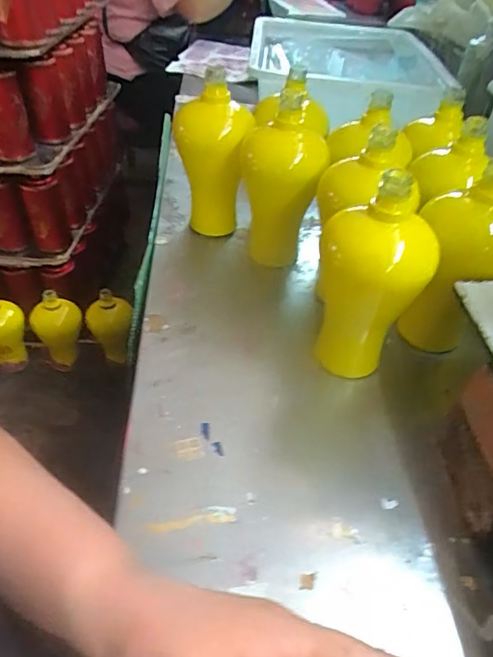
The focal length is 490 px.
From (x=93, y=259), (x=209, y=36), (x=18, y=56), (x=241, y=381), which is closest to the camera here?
(x=241, y=381)

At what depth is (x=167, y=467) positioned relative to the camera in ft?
1.401

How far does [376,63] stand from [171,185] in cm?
58.5

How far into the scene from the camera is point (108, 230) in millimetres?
1639

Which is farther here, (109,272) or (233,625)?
(109,272)

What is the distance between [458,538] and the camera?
0.396 meters

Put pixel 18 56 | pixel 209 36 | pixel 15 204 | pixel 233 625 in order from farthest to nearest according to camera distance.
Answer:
1. pixel 209 36
2. pixel 15 204
3. pixel 18 56
4. pixel 233 625

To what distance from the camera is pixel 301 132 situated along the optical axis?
56.9 centimetres

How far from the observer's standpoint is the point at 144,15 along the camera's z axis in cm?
123.5

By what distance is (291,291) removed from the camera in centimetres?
65.4

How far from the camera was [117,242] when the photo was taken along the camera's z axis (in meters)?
1.658

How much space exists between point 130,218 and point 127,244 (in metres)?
0.091

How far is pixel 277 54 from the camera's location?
163.6 cm

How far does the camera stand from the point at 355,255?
1.445ft

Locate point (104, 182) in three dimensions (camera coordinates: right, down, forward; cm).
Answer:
(-40.7, -41.7, 138.9)

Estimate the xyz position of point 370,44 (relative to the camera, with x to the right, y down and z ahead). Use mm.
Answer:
(263, -604, 1033)

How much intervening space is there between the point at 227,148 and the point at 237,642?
1.811ft

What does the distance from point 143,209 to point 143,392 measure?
4.403 ft

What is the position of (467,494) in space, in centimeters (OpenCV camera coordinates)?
(18.0, 13.5, 39.4)

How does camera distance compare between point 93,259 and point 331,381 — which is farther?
point 93,259

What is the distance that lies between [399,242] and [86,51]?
3.397 feet

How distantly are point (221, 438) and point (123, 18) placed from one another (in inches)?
50.26
